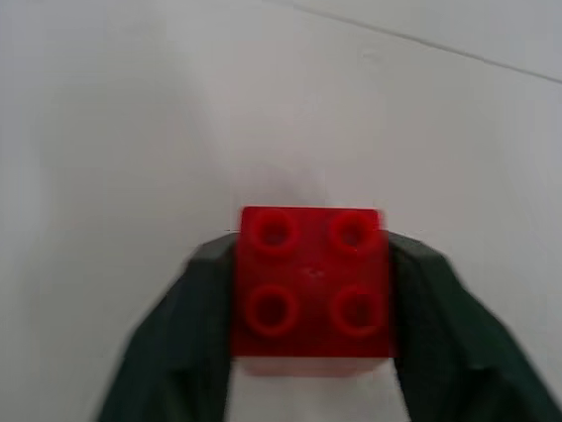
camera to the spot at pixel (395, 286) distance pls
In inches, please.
3.1 in
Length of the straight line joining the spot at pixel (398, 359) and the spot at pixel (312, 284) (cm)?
2.3 cm
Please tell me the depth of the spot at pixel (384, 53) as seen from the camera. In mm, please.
152 mm
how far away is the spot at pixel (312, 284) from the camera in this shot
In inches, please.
3.1 in
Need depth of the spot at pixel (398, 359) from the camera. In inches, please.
3.1 in
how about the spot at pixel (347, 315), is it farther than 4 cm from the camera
yes
